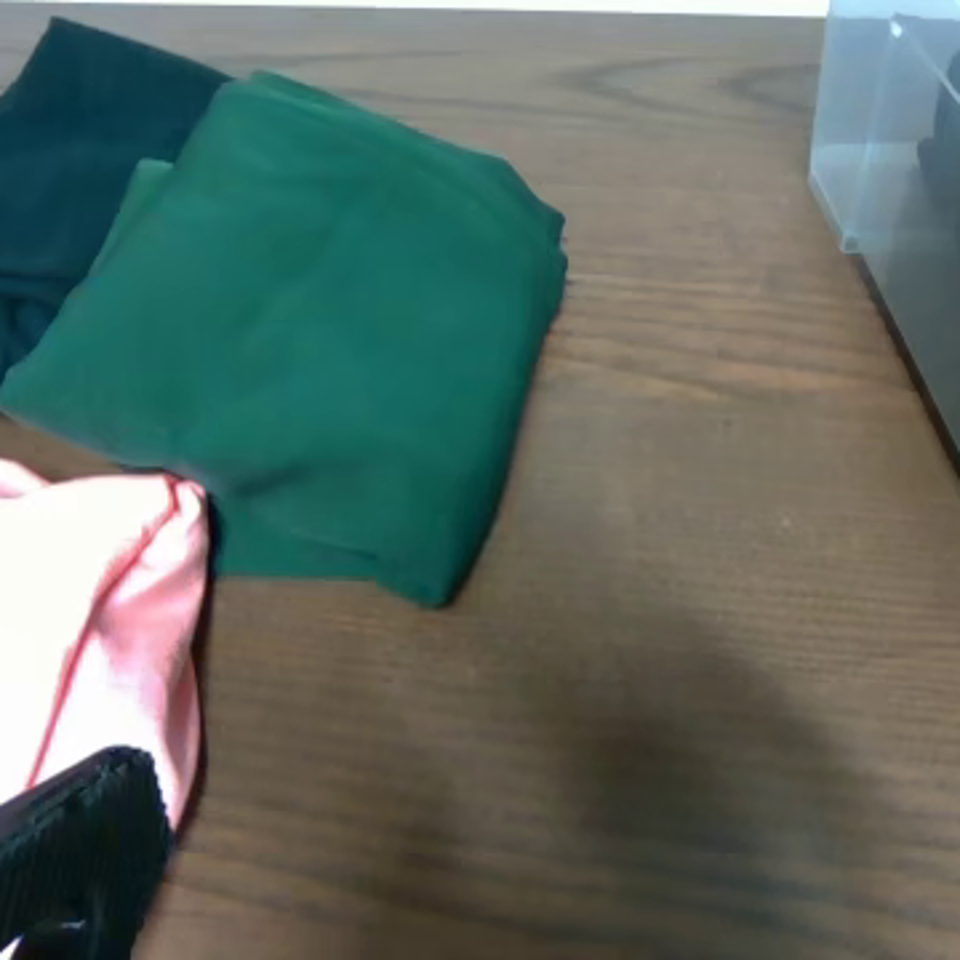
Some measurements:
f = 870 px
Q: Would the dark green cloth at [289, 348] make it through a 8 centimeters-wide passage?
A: no
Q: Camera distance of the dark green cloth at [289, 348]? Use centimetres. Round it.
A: 24
